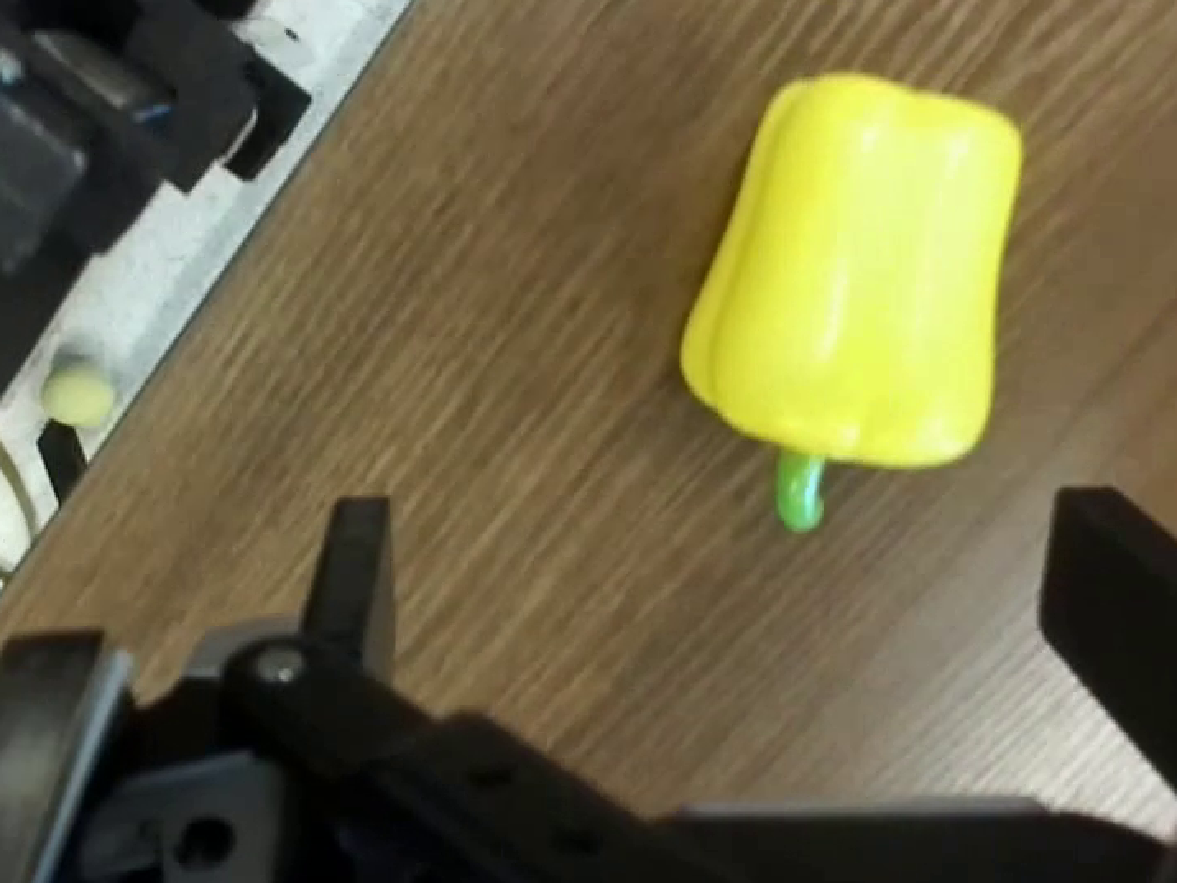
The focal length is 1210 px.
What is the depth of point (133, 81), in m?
0.204
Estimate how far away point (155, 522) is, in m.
0.238
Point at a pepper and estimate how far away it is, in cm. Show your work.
Location: (858, 280)
Opposite edges: (700, 286), (997, 324)
Size in pixels = sqrt((997 - 700)^2 + (324 - 286)^2) = 299 px
Actual size ≈ 5.0 cm
Depth = focal length * actual size / size in pixels = 1210 * 5.0 / 299 = 20.2 cm
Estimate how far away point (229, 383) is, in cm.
22.9
